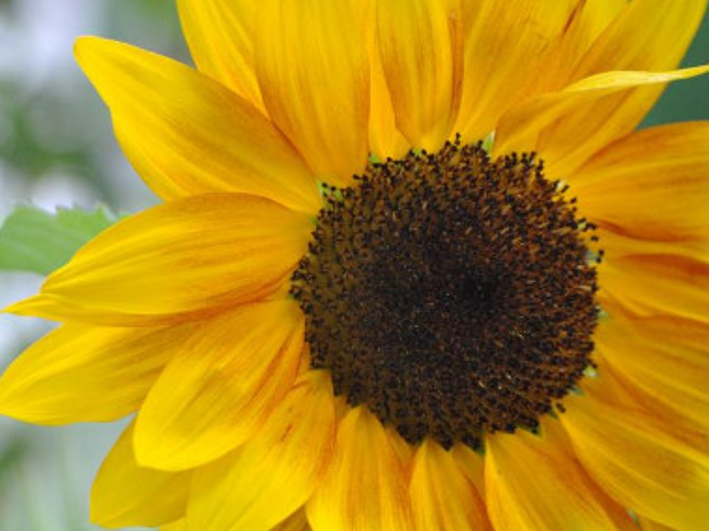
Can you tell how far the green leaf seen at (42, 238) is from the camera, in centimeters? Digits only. 34.9
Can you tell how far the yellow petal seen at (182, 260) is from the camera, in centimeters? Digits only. 32.9
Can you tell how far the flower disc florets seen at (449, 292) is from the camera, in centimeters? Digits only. 35.4
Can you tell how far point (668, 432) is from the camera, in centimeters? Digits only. 35.9
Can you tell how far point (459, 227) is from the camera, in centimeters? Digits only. 35.7
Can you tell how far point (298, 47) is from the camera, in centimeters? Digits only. 32.4
